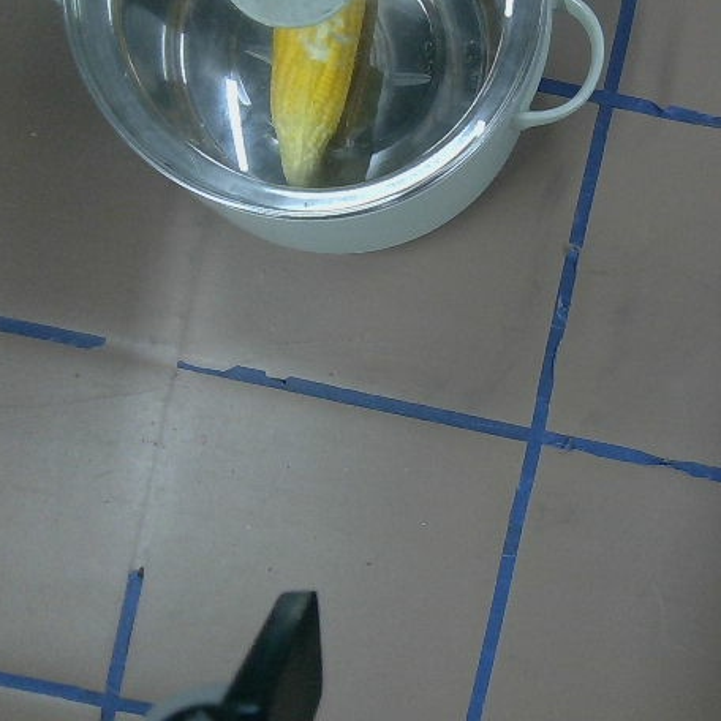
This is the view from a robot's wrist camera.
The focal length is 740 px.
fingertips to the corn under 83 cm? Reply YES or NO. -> YES
